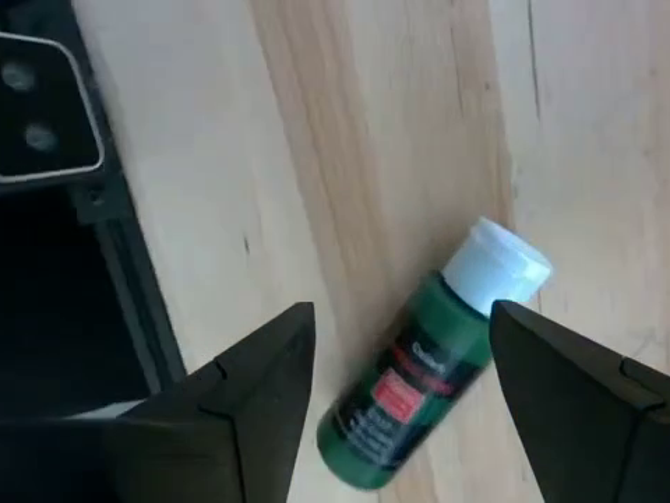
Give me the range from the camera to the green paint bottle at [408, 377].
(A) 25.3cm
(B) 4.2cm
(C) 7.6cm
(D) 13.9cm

D

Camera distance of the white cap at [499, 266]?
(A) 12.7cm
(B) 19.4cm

A

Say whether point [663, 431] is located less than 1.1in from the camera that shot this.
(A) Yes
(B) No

B

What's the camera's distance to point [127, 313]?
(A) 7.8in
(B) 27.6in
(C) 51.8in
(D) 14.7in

A

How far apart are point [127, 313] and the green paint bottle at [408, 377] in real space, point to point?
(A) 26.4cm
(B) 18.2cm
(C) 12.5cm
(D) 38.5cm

C

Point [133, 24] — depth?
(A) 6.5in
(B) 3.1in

A

